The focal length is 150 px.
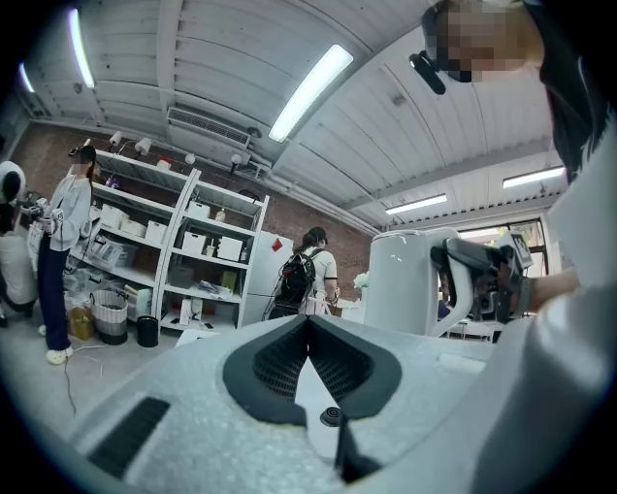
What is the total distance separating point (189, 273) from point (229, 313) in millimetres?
987

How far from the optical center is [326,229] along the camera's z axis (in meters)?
3.456

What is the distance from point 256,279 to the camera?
1.830 meters

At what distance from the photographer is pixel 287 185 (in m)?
2.523

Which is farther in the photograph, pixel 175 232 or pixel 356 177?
pixel 356 177

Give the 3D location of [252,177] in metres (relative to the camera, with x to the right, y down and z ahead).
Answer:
(-1.005, -1.256, 2.388)

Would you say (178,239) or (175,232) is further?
(178,239)

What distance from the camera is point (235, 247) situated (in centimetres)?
169.1

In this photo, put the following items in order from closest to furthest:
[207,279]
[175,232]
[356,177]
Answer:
[175,232] → [207,279] → [356,177]

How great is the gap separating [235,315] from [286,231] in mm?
1743

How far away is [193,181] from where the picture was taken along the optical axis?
143.4cm

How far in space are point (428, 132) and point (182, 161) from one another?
377.2 centimetres

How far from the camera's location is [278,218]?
9.117 ft

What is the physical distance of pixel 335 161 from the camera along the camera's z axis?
7.472 feet

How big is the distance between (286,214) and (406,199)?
270.4 cm

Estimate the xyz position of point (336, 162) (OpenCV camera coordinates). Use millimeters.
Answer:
(479, -1464, 2299)

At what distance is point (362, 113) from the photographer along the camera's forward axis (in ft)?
4.368

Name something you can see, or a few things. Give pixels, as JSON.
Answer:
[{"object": "kettle", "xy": [410, 279]}]
